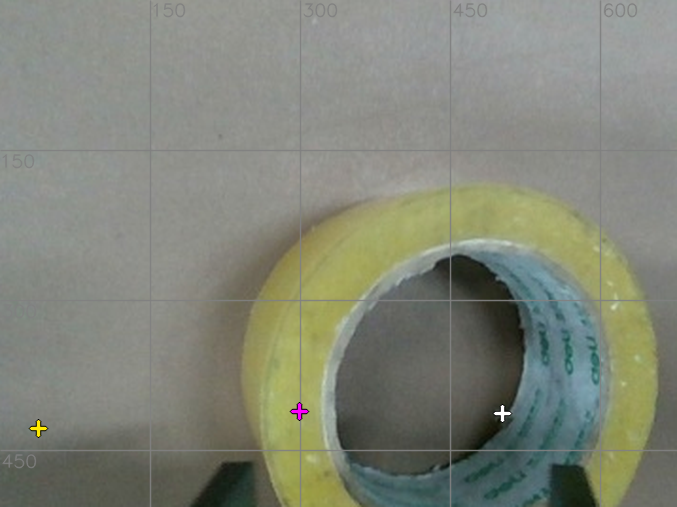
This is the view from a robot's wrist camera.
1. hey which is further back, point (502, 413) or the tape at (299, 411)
Point (502, 413)
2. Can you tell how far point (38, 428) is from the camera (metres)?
About 0.206 meters
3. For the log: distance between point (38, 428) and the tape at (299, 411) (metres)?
About 0.078 meters
